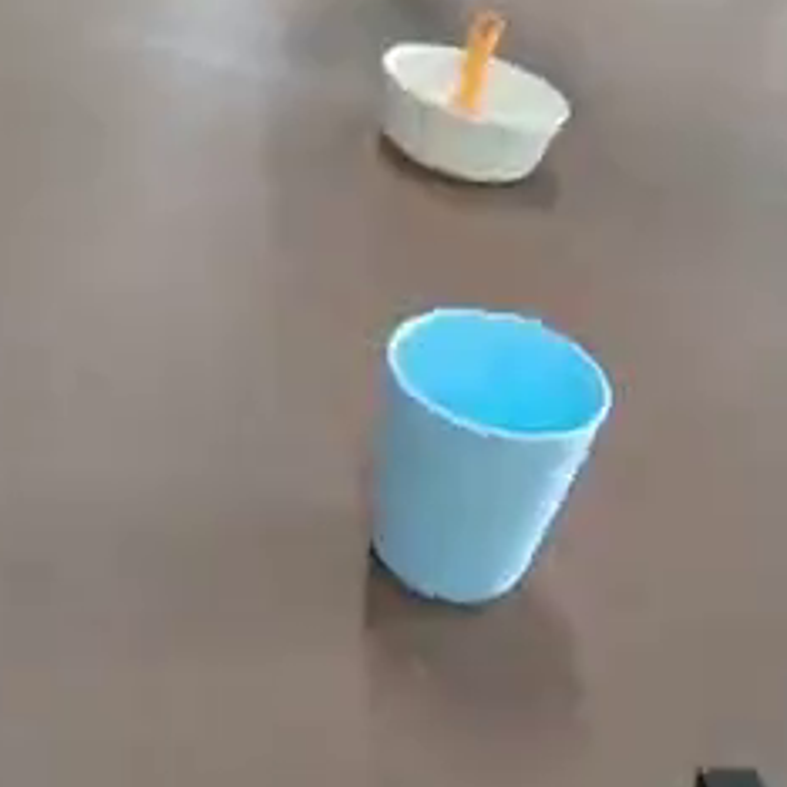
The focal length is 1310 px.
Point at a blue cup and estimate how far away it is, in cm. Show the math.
Pixel: (482, 502)
Edges: (478, 598), (505, 314)
Size in pixels = sqrt((505 - 478)^2 + (598 - 314)^2) = 285 px
Actual size: about 10.2 cm
Distance = focal length * actual size / size in pixels = 1310 * 10.2 / 285 = 46.9 cm
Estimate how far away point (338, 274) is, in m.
0.656
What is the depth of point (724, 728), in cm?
45.1
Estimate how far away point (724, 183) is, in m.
0.910
